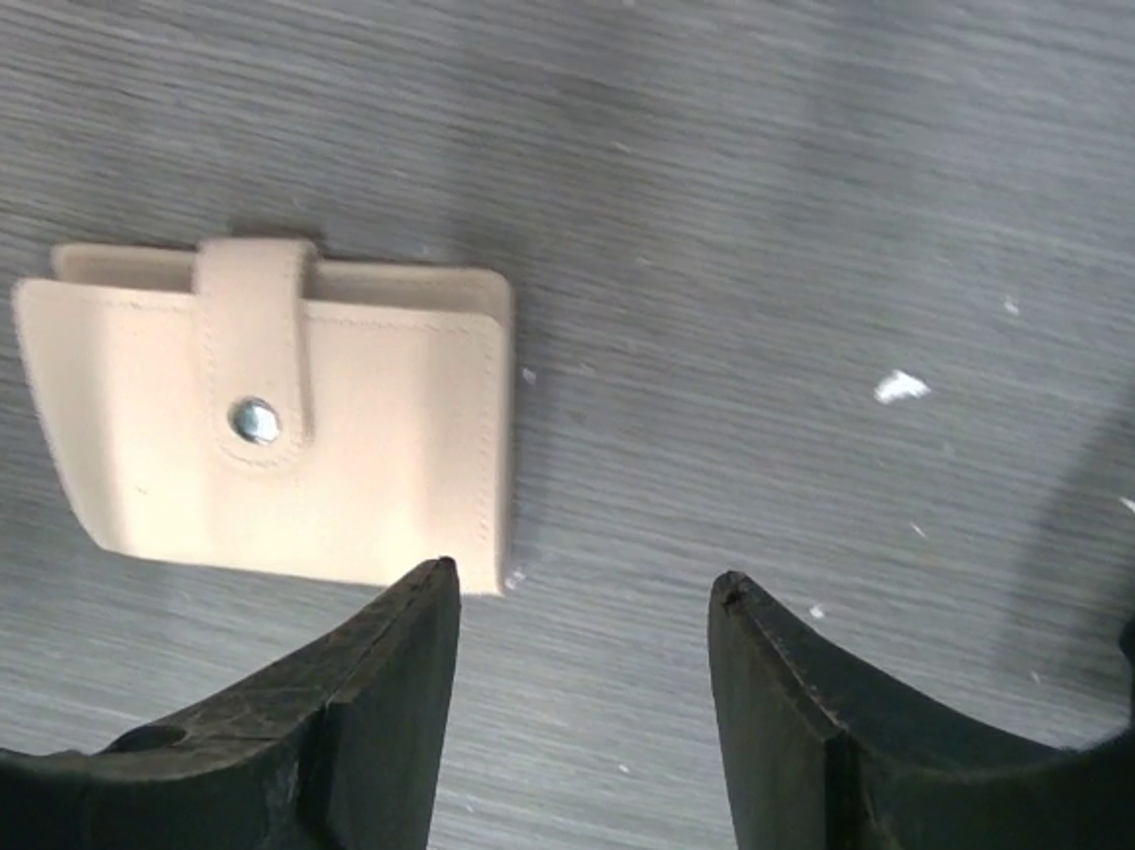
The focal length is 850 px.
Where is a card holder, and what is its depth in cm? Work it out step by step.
Pixel: (273, 387)
Endpoints: (30, 386), (509, 427)
Size in pixels = sqrt((509 - 30)^2 + (427 - 386)^2) = 481 px
Physical size ≈ 10.6 cm
Depth = focal length * physical size / size in pixels = 850 * 10.6 / 481 = 18.7 cm
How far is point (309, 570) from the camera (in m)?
0.206
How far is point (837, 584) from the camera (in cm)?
21.2
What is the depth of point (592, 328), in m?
0.187
